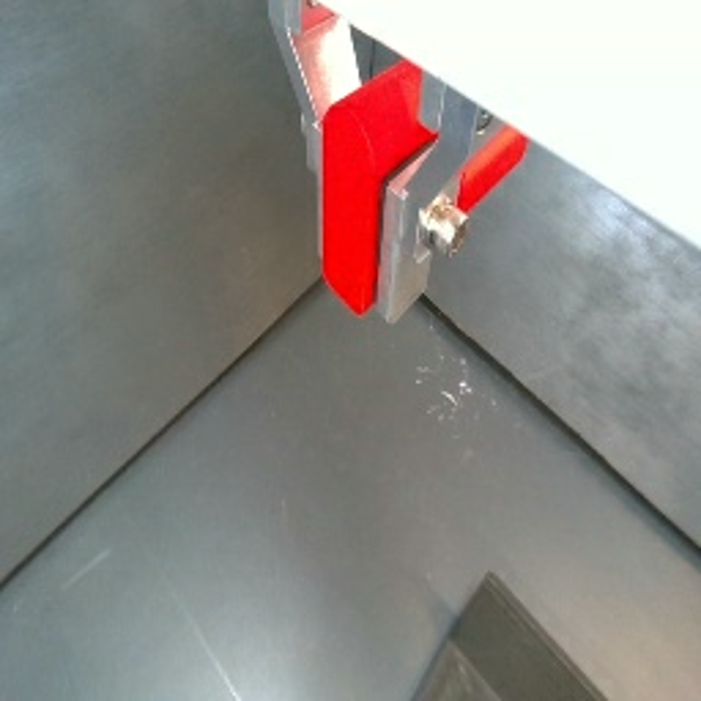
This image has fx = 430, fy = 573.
Question: Guess how far the spot at pixel 601,425 is from the lens. Use a full sentence.
Answer: From the viewpoint of this photo, the spot at pixel 601,425 is 30.5cm away.

Question: Checking: how far is the spot at pixel 256,160 from my camera right now? Use a full sentence.
Answer: The photo places the spot at pixel 256,160 at a depth of 32.6cm.

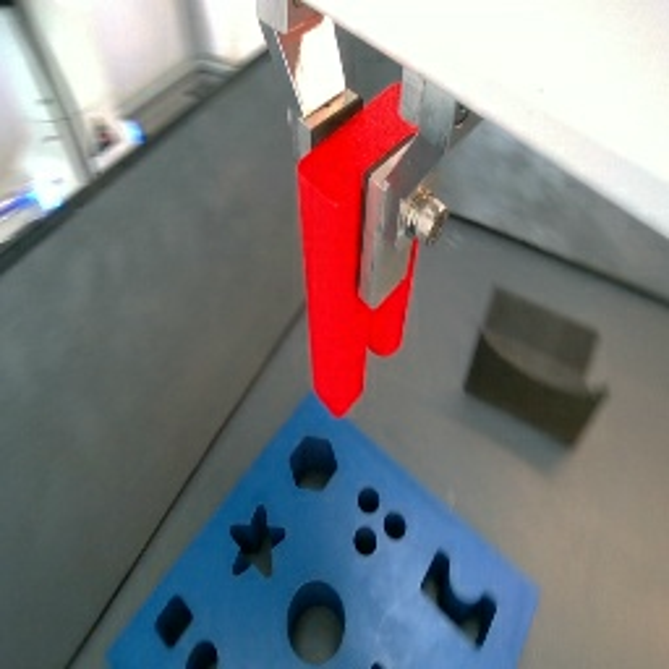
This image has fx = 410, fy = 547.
Question: Guess how far the spot at pixel 659,456 is from the lens. Use a full sentence.
Answer: From the viewpoint of this photo, the spot at pixel 659,456 is 41.3cm away.

Question: Checking: how far is the spot at pixel 586,482 from my camera right now? Use a full sentence.
Answer: The photo places the spot at pixel 586,482 at a depth of 40.1cm.

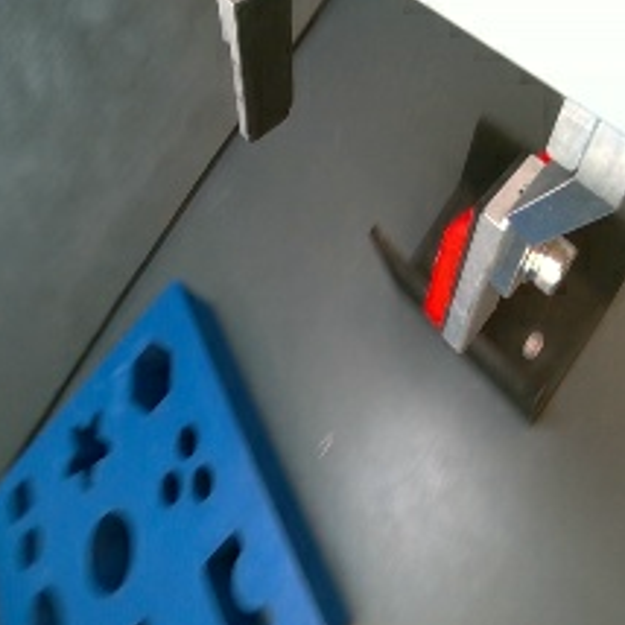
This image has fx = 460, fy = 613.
Question: Guess how far the spot at pixel 240,594 is from the lens. Use a full sentence.
Answer: From the viewpoint of this photo, the spot at pixel 240,594 is 28.8cm away.

Question: Checking: how far is the spot at pixel 13,150 from my camera right now? Use a full sentence.
Answer: The photo places the spot at pixel 13,150 at a depth of 40.5cm.

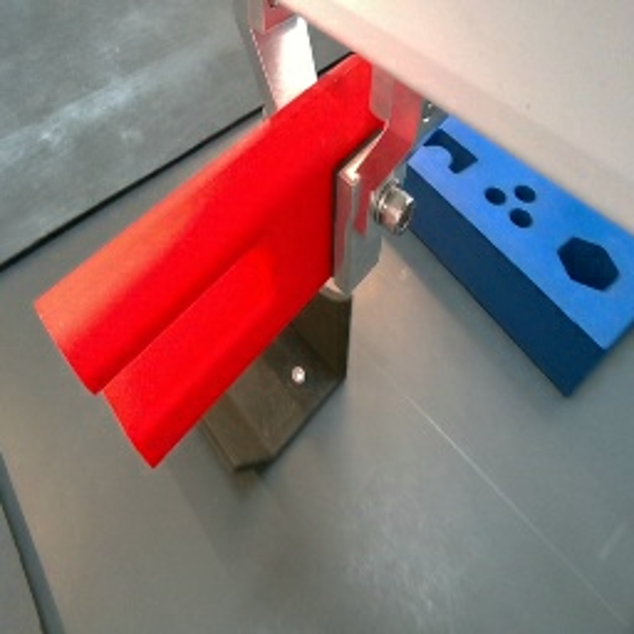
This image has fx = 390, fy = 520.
Question: Guess how far the spot at pixel 593,300 is from the lens. Use a full sentence.
Answer: From the viewpoint of this photo, the spot at pixel 593,300 is 27.5cm away.

Question: Checking: how far is the spot at pixel 508,387 from my camera right now? Use a full sentence.
Answer: The photo places the spot at pixel 508,387 at a depth of 30.0cm.

